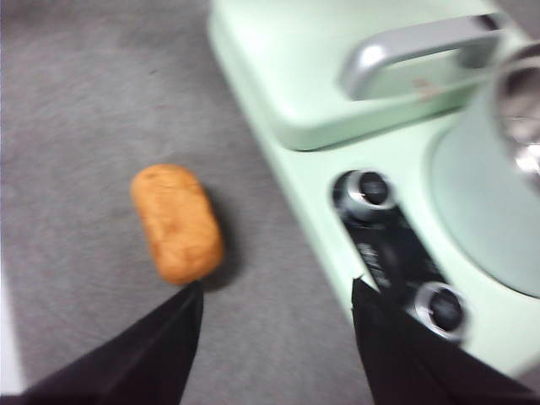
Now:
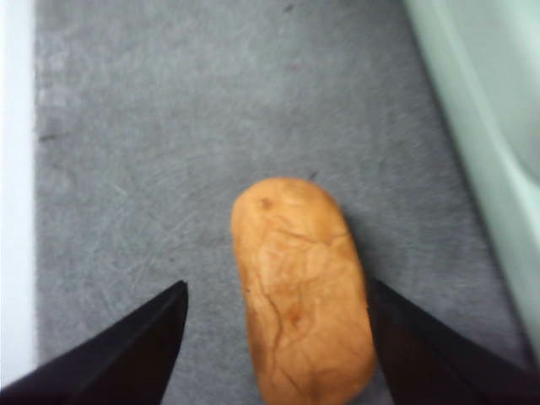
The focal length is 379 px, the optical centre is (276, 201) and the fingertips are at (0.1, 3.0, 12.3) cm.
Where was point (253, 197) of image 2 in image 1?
[143, 174]
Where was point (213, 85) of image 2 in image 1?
[109, 121]
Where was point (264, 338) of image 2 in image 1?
[157, 237]
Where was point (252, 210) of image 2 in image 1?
[142, 180]
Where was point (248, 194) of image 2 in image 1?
[139, 174]
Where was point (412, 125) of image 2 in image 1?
[239, 134]
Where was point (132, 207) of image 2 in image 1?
[63, 200]
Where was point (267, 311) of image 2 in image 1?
[157, 224]
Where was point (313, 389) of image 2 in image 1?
[186, 256]
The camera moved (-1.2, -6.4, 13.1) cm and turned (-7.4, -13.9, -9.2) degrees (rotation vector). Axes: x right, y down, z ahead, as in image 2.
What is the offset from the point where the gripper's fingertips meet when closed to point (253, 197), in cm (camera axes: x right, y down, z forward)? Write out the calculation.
Match in image 1: (143, 174)
Lens distortion: small
Without the rotation = (143, 174) rotated by (7.4, 13.9, 9.2) degrees = (248, 114)
Disparity in y = 114 − 197 = -83 px
Pixels from centre = 114 − 201 = -87 px
Depth = (focal length × move down − pixels from centre × move ahead) / disparity = (379 × (-6.4) − (-87) × 13.1) / (-83) = (-2425.6 − (-1139.7)) / (-83) = -1285.9 / (-83) = 15.5 cm
Right of the camera = (x − centre x) × depth / focal length = (253 − 276) × 15.5 / 379 = -0.9 cm
Down from the camera = (y − centre y) × depth / focal length = (197 − 201) × 15.5 / 379 = -0.2 cm
Offset = (right, down, depth) − fingertips = (-0.9, -0.2, 15.5) − (0.1, 3.0, 12.3) = (-1.0, -3.2, 3.2) cm
Between the fingers? no
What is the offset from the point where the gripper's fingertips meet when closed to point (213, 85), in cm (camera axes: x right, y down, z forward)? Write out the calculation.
Match in image 1: (109, 121)
Lens distortion: small
Without the rotation = (109, 121) rotated by (7.4, 13.9, 9.2) degrees = (223, 58)
Disparity in y = 58 − 85 = -27 px
Pixels from centre = 58 − 201 = -143 px
Depth = (focal length × move down − pixels from centre × move ahead) / disparity = (379 × (-6.4) − (-143) × 13.1) / (-27) = (-2425.6 − (-1873.3)) / (-27) = -552.3 / (-27) = 20.5 cm
Right of the camera = (x − centre x) × depth / focal length = (213 − 276) × 20.5 / 379 = -3.4 cm
Down from the camera = (y − centre y) × depth / focal length = (85 − 201) × 20.5 / 379 = -6.3 cm
Offset = (right, down, depth) − fingertips = (-3.4, -6.3, 20.5) − (0.1, 3.0, 12.3) = (-3.5, -9.3, 8.2) cm
Between the fingers? no
